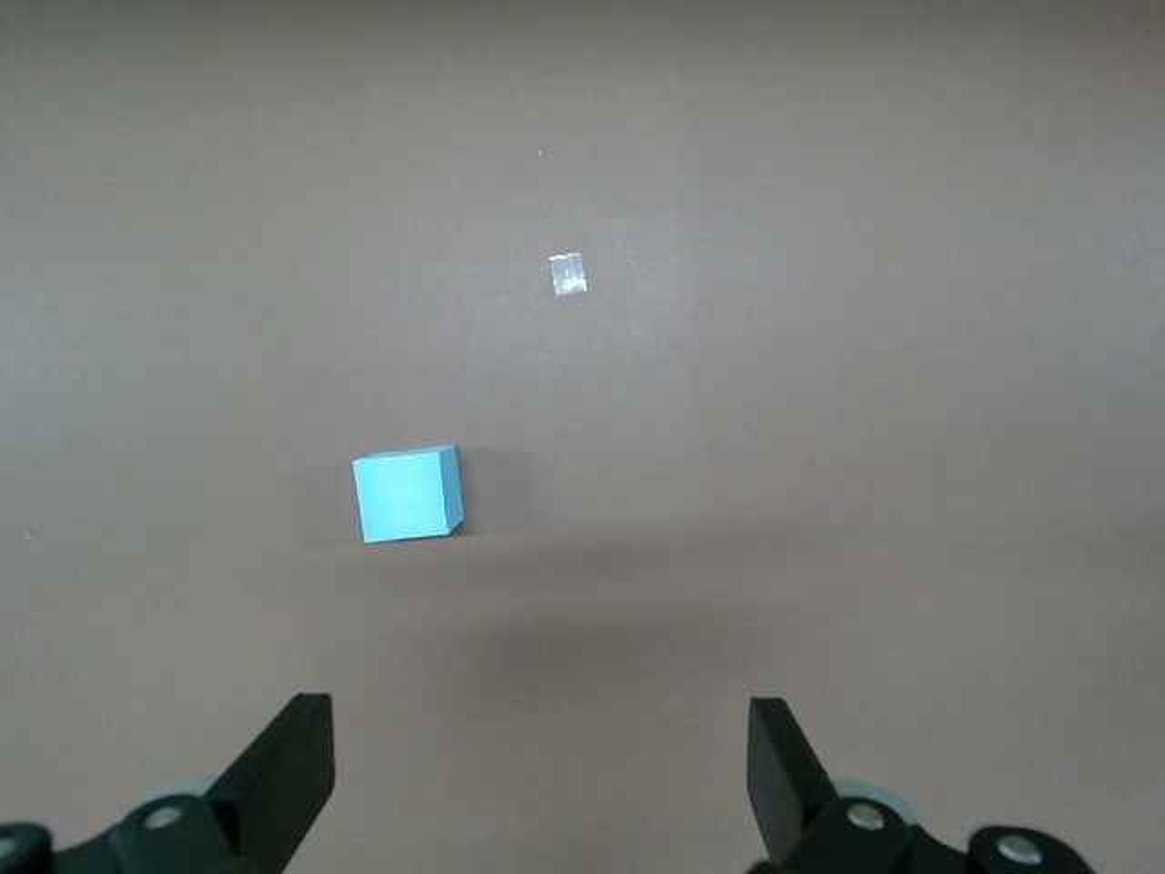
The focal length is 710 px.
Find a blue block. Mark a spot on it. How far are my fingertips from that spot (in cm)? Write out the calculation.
Where the fingertips would meet: pixel (543, 711), depth: about 16.4 cm
Blue block: pixel (406, 490), depth: about 49.4 cm
Ahead = object depth - fingertip depth = 49.4 - 16.4 = 33.0 cm
Right of the fingertips: about -11.7 cm
Down from the fingertips: about -3.0 cm
Straight-line distance = sqrt(ahead^2 + right^2 + down^2) = sqrt(33.0^2 + (-11.7)^2 + (-3.0)^2) = 35.1 cm
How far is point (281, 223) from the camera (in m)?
0.535
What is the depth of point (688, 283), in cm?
53.8
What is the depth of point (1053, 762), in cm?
57.9
